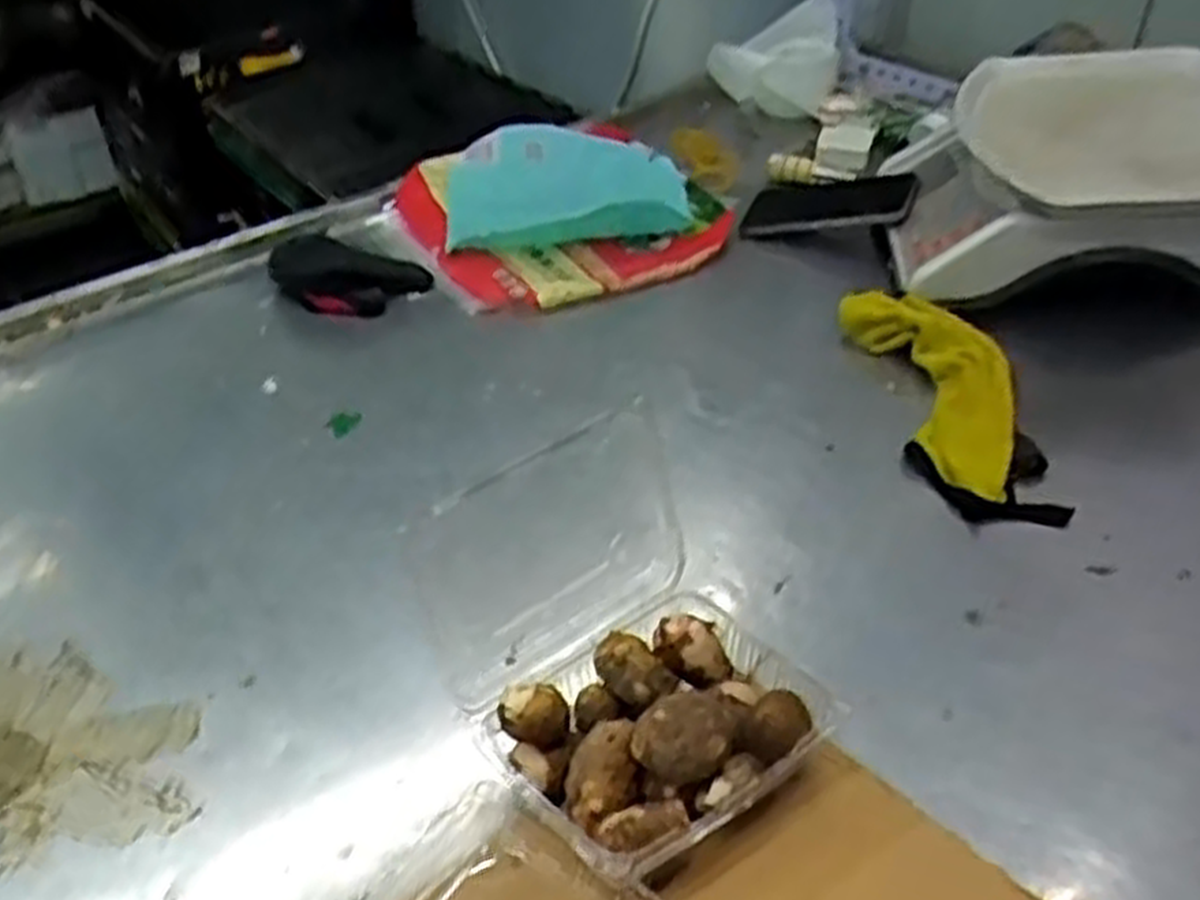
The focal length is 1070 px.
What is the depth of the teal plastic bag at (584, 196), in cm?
116.4
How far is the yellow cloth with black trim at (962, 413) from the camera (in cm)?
82.5
